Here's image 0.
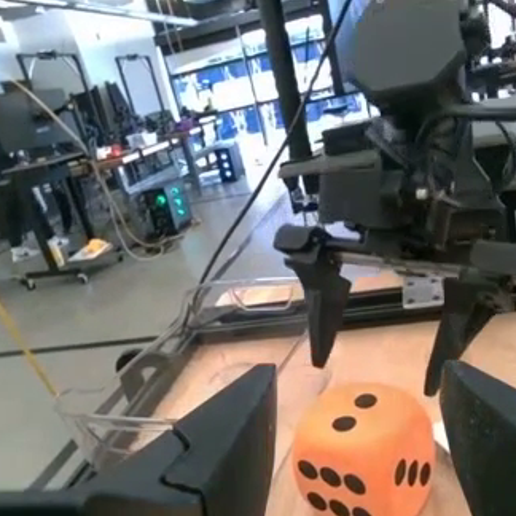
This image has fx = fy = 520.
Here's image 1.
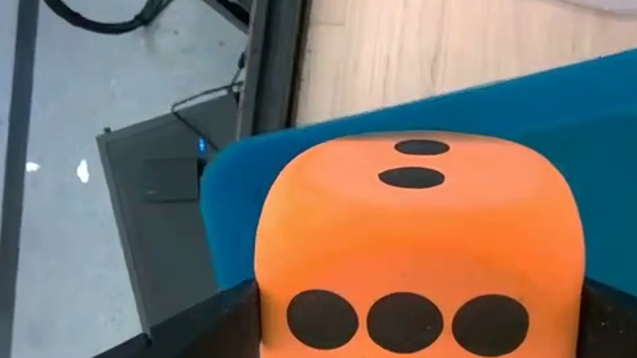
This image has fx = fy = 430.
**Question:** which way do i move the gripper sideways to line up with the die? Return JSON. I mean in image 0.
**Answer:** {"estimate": "right"}

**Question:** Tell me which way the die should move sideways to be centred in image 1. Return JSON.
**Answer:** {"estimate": "left"}

